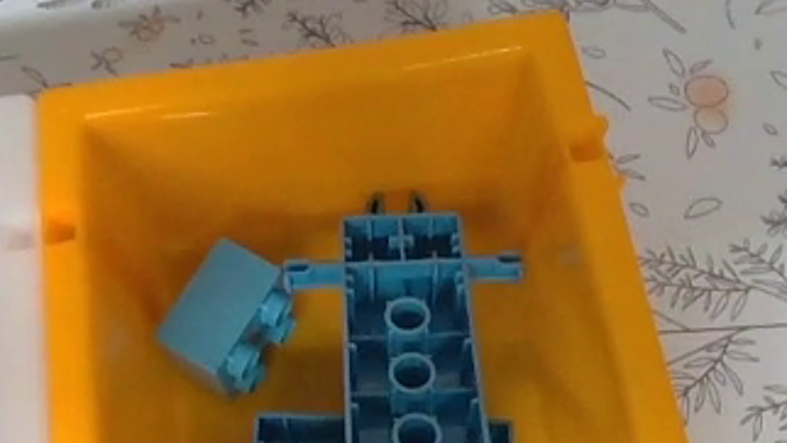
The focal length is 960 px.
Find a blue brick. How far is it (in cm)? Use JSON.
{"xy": [230, 314], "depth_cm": 23.6}
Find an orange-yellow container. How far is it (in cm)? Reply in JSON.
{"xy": [257, 150], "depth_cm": 22.3}
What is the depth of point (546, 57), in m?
0.209
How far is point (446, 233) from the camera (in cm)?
23.5
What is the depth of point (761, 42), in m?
0.294
